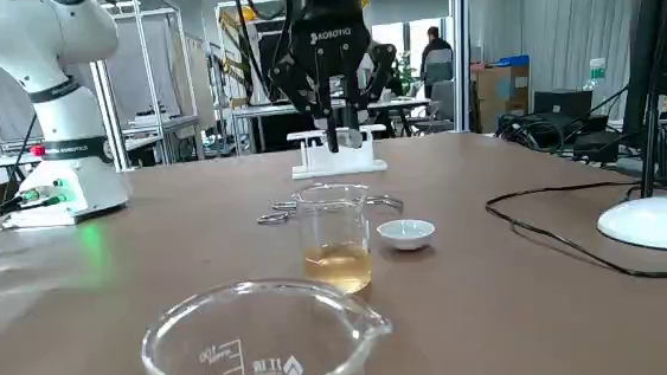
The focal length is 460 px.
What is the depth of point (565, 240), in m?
0.523
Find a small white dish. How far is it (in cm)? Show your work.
Pixel: (402, 234)
Endpoints: (379, 234), (431, 234)
Apparent span = 431 − 379 = 52 px
Real span ≈ 6.0 cm
Distance from the camera = focal length × real span / apparent span = 460 × 6.0 / 52 = 53.1 cm
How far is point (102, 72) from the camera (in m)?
1.461
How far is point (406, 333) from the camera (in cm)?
38.0
